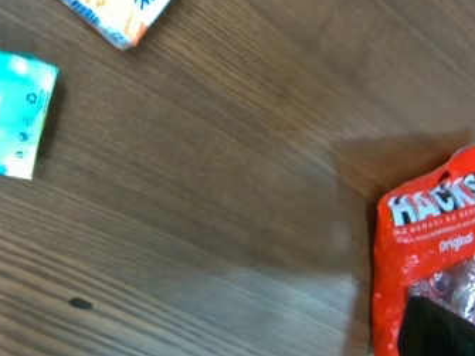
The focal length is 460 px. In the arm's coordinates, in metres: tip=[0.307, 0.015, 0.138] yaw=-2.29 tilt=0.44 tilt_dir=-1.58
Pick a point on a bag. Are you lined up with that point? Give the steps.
Bag: at (433, 257)
Where the gripper would land: (68, 175)
Offset right in the picture: about 0.235 m
Offset up in the picture: about -0.065 m
Picture right, in the arm's axes = (cos(yaw), sin(yaw)) = (cos(-2.29), sin(-2.29)) = (-0.659, -0.752)
Picture up, in the arm's axes = (-sin(yaw), cos(yaw)) = (0.752, -0.659)
Move = offset right * picture right + offset up * picture up = 0.235 * (-0.659, -0.752) + (-0.065) * (0.752, -0.659) = (-0.204, -0.134) m
Target = tip + move = (0.307, 0.015) + (-0.204, -0.134) = (0.103, -0.119) m
Length of the move = sqrt((-0.204)^2 + (-0.134)^2) = 0.244 m
Lined up (within 0.02 m)? 0.244 >= 0.02, so no
